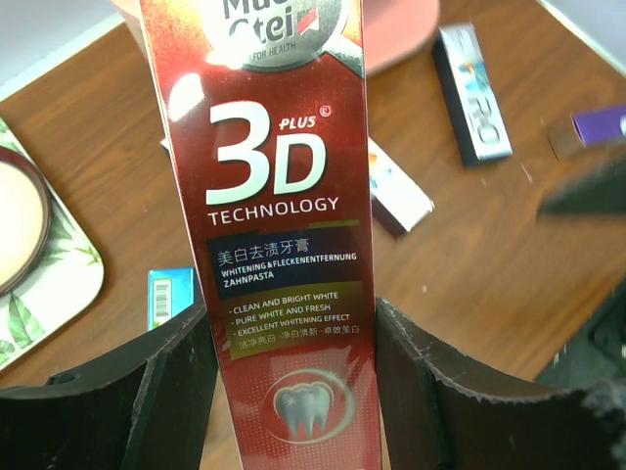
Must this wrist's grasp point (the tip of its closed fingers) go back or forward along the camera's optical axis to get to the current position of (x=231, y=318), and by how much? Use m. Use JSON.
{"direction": "back", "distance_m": 0.026}

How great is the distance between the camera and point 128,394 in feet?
0.216

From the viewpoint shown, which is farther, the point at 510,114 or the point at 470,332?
the point at 510,114

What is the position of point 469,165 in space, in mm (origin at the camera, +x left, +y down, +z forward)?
(-193, -93, 488)

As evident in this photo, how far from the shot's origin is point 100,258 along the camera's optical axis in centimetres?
43.6

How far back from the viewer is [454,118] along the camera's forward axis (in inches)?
19.75

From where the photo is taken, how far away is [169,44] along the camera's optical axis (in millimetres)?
97

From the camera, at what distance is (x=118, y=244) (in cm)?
45.3

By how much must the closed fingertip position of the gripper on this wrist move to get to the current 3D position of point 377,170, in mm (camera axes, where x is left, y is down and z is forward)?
(-76, -103, 300)

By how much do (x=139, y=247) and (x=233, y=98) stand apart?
0.405 m

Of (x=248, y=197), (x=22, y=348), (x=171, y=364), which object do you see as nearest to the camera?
(x=171, y=364)

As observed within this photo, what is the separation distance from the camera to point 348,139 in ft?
0.352

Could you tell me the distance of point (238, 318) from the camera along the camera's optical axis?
122 millimetres

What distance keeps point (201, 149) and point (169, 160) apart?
1.358 feet

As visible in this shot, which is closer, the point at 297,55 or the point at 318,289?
the point at 297,55

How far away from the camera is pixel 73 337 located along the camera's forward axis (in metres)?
0.427

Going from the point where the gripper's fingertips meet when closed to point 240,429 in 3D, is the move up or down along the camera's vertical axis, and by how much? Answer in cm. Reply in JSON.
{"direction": "down", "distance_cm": 4.4}

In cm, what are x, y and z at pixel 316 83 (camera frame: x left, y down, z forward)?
(0.1, -4.1, 10.2)

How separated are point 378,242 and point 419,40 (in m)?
0.278

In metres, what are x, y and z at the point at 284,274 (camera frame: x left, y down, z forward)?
(0.011, 0.011, 0.119)

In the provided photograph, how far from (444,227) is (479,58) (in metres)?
0.226

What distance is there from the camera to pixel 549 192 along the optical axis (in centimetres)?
49.6

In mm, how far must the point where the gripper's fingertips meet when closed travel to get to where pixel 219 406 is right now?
332

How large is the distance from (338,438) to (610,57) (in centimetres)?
69.0

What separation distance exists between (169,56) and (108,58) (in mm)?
517

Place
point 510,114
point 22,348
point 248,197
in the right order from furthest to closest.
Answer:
point 510,114 > point 22,348 > point 248,197

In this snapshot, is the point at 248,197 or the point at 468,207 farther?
the point at 468,207
